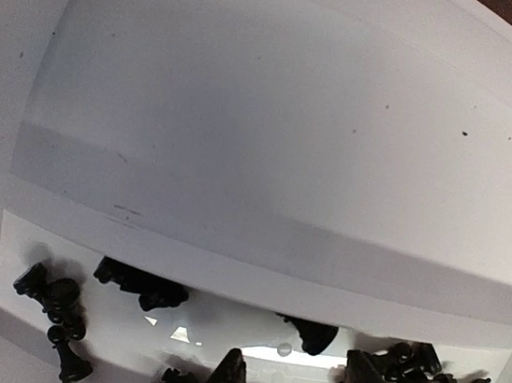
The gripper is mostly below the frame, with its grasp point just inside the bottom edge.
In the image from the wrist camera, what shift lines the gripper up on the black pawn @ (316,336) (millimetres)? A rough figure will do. right: 7 millimetres and up: 0 millimetres
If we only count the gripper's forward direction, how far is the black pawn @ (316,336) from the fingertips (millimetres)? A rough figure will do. 12 millimetres
